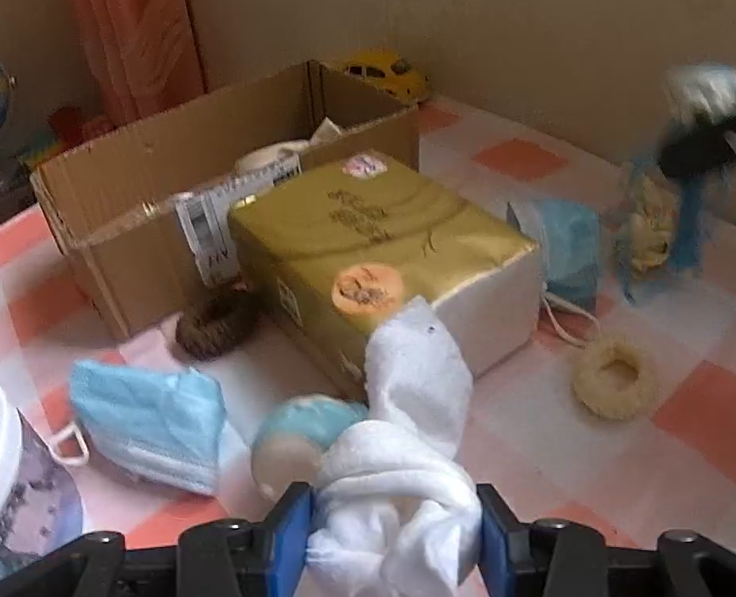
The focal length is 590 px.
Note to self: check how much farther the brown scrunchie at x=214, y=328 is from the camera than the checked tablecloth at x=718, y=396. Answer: 51 mm
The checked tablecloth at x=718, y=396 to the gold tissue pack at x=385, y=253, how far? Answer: 174 mm
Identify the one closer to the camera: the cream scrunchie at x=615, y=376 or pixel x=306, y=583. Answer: Pixel x=306, y=583
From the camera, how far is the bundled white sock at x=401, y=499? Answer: 125 mm
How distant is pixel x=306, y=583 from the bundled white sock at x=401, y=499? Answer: 106 mm
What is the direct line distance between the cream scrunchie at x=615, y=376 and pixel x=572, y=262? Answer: 64 mm
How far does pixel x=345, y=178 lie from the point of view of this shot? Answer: 306 mm
